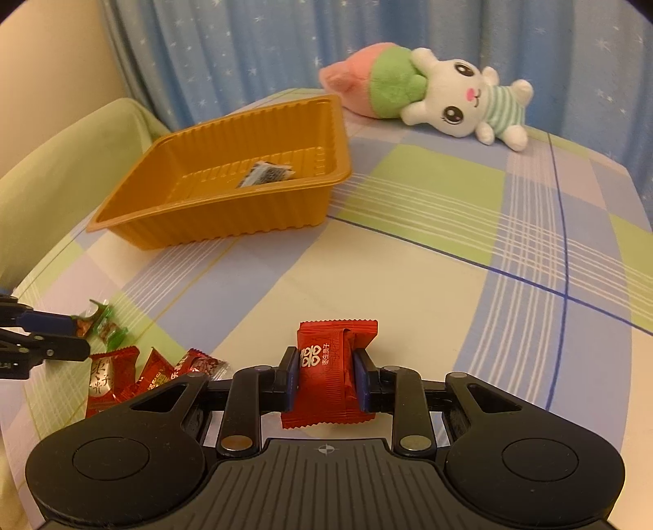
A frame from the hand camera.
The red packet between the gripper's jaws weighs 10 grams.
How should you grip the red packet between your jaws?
Close the jaws gently on its sides so the wrapper and its contents aren't crushed.
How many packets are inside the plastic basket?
Just one.
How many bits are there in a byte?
Eight bits.
What's the distance between the blue starred curtain near <286, 45> and the plush rabbit near <449, 98>? Report lengths in mm. Roughly is fine.
About 559 mm.
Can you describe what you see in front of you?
I see a bed or table covered with a pastel checked cloth, with a blue curtain behind it. An orange plastic basket holds one small packet, and a plush toy lies near the back. Several small wrapped packets, mostly red, are on the cloth near my black gripper.
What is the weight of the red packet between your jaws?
It weighs 10 grams.
